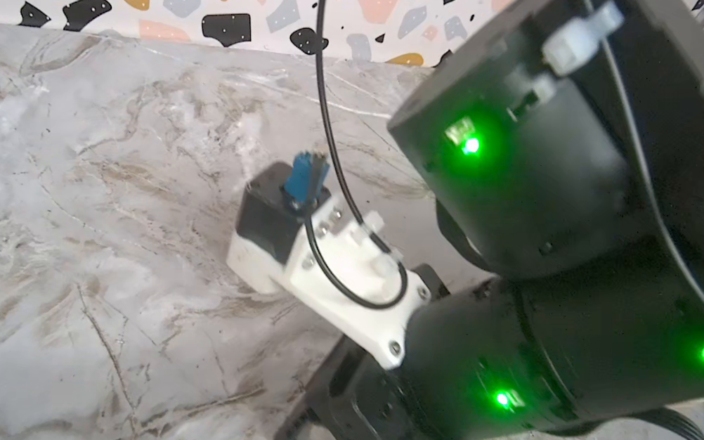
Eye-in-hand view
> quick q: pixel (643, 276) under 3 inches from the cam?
no
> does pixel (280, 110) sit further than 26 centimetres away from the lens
yes
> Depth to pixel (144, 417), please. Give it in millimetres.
approx. 246 millimetres
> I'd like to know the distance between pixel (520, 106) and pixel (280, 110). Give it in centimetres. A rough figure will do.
approx. 38 centimetres
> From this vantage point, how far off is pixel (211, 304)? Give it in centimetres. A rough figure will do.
approx. 31 centimetres
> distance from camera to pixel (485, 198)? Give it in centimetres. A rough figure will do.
approx. 14 centimetres
